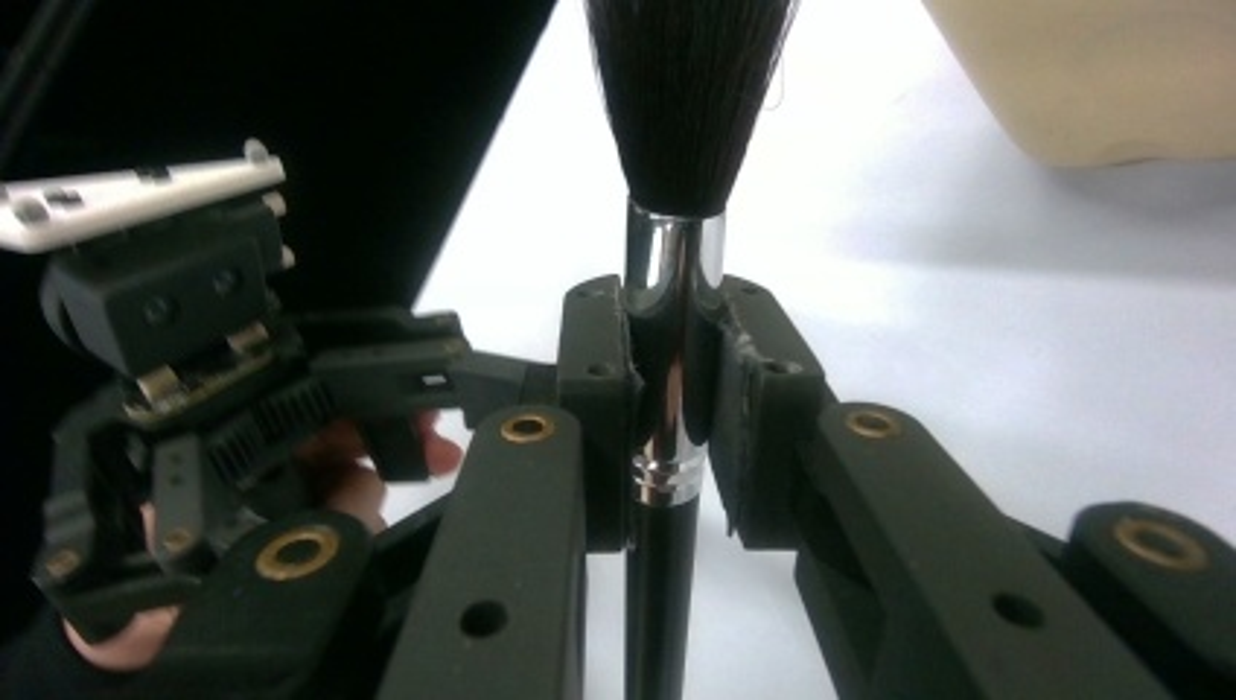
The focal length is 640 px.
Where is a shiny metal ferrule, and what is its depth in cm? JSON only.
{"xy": [674, 243], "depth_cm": 9.1}
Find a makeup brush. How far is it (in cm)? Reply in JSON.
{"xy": [683, 51], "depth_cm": 7.3}
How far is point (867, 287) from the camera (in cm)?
20.9
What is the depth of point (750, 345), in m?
0.086
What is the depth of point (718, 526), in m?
0.217
